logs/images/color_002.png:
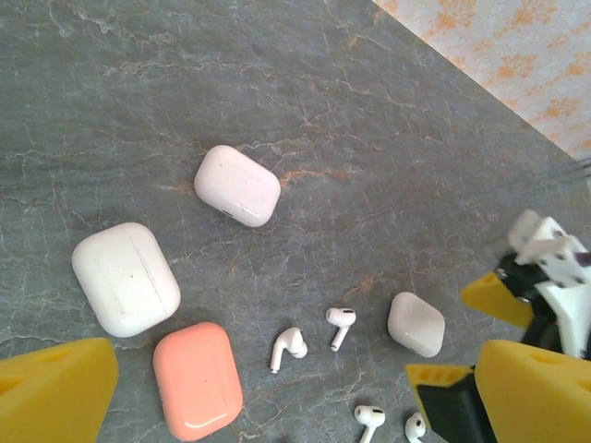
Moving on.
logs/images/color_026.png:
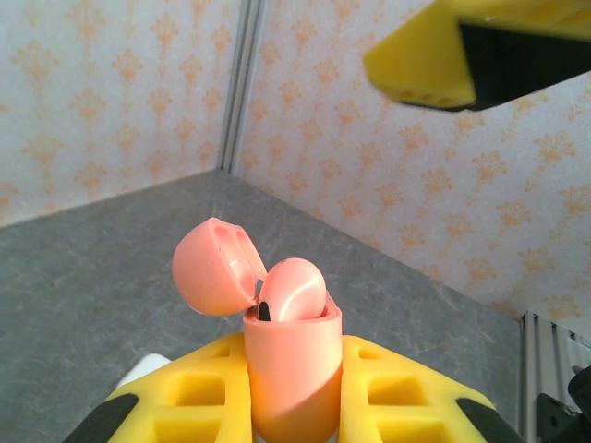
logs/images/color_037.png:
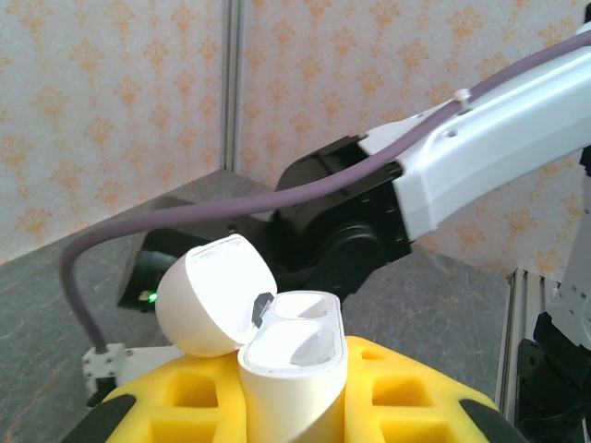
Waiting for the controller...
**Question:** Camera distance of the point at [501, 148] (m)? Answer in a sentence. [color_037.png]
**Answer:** The z-distance from the camera to the point at [501, 148] is 0.200 metres.

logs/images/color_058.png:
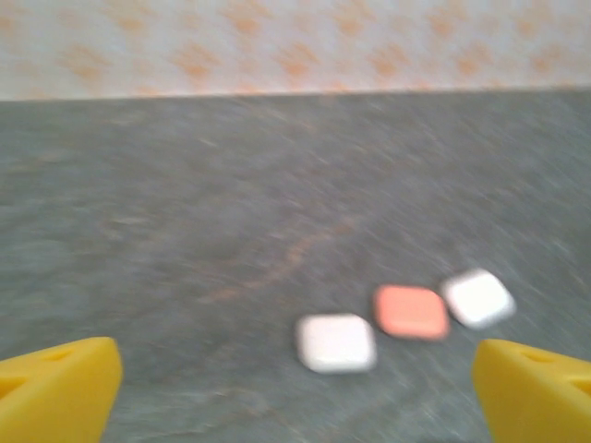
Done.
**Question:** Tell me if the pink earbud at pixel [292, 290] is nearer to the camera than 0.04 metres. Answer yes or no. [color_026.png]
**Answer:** No.

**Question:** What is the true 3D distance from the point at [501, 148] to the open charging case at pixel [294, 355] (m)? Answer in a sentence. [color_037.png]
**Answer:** The 3D distance between the point at [501, 148] and the open charging case at pixel [294, 355] comes to 0.189 metres.

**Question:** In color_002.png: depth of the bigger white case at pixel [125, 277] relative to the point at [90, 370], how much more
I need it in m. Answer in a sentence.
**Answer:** Behind the point at [90, 370], at a greater camera distance, sits the bigger white case at pixel [125, 277], by 0.110 metres.

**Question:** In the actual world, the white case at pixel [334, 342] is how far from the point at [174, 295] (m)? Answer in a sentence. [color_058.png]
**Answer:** The white case at pixel [334, 342] and the point at [174, 295] sit about 0.146 metres from each other.

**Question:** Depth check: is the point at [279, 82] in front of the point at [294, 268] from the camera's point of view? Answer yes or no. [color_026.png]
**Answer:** No.

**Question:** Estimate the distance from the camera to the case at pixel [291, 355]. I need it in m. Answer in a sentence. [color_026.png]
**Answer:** The case at pixel [291, 355] is at a depth of 0.070 metres.

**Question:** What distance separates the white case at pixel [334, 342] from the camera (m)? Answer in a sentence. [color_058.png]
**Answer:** The white case at pixel [334, 342] appears at a camera distance of 0.291 metres.

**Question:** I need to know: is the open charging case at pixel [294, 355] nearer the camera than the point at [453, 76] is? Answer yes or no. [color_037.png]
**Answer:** Yes.

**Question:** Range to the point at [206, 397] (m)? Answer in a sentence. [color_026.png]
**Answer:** The point at [206, 397] has a depth from the camera of 0.074 metres.

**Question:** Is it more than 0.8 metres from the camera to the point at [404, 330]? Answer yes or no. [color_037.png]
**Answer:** No.

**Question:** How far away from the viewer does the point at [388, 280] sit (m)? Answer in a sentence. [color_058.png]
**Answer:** The point at [388, 280] lies at roughly 0.353 metres from the camera.

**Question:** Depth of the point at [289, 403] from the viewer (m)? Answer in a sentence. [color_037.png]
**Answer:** Looking through the camera, the point at [289, 403] is about 0.062 metres away.

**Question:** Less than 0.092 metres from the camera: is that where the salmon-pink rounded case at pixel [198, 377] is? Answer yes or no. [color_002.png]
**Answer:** No.

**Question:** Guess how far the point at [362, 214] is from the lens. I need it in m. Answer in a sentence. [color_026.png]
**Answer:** Along the camera's viewing axis, the point at [362, 214] is 0.785 metres out.

